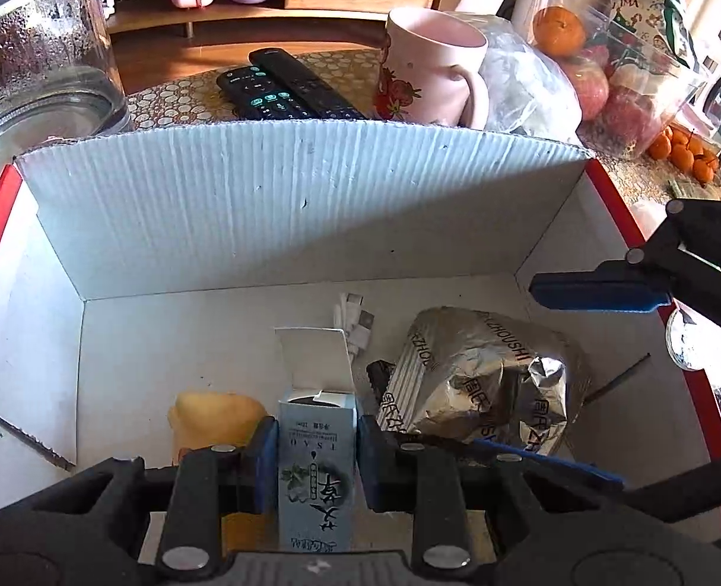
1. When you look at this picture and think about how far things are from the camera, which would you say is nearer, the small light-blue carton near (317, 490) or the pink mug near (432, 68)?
the small light-blue carton
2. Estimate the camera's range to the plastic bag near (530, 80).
31.2 centimetres
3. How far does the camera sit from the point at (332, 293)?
25.5 centimetres
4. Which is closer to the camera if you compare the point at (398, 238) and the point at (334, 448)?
the point at (334, 448)
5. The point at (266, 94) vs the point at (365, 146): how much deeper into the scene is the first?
15.5 centimetres
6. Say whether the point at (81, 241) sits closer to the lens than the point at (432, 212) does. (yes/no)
yes
